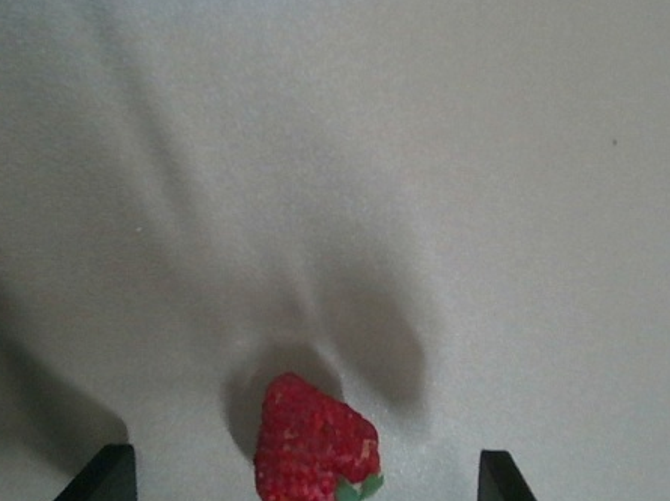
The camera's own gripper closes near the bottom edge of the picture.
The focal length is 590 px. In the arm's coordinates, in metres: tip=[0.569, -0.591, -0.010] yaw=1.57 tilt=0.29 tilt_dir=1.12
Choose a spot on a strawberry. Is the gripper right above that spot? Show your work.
Strawberry: pixel (316, 452)
Going straight down, the gripper lands at: (308, 482)
Error right in the image ~ -0.003 m
Error up in the image ~ 0.025 m
Image right, in the arm's axes = (cos(yaw), sin(yaw)) = (cos(1.57), sin(1.57)) = (0.001, 1.000)
Image up, in the arm's axes = (-sin(yaw), cos(yaw)) = (-1.000, 0.001)
Move = error right * image right + error up * image up = -0.003 * (0.001, 1.000) + 0.025 * (-1.000, 0.001) = (-0.025, -0.003) m
New position = tip + move = (0.569, -0.591) + (-0.025, -0.003) = (0.544, -0.594) m
Distance to move = sqrt((-0.025)**2 + (-0.003)**2) = 0.025 m
Lined up (within 0.02 m)? 0.025 >= 0.02, so no
